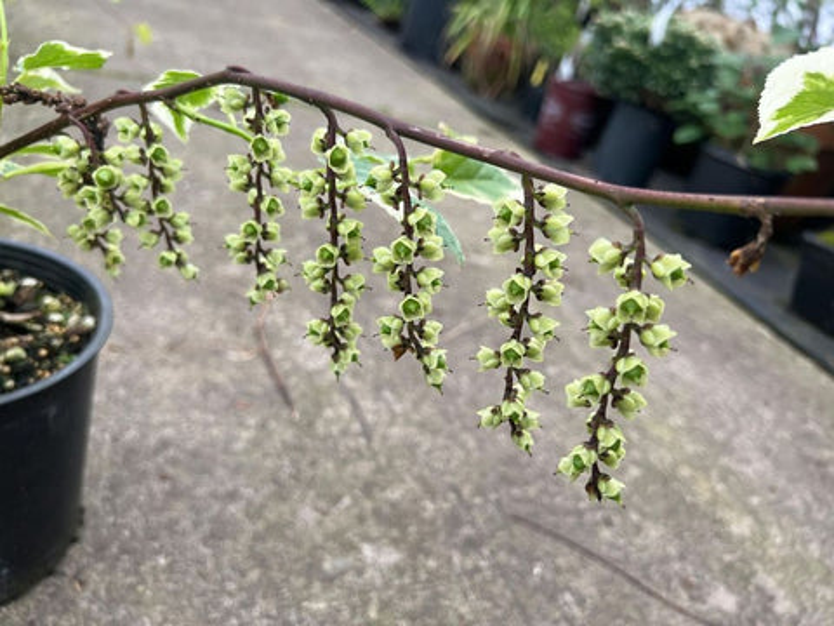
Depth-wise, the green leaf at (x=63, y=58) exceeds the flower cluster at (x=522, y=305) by 8 centimetres.
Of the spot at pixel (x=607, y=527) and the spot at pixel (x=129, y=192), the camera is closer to the spot at pixel (x=129, y=192).
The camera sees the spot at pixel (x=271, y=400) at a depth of 76 centimetres.
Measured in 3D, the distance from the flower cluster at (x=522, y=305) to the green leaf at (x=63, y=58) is 22 centimetres.
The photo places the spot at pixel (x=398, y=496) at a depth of 71 centimetres.
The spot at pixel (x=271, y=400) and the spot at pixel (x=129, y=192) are 29 centimetres apart.
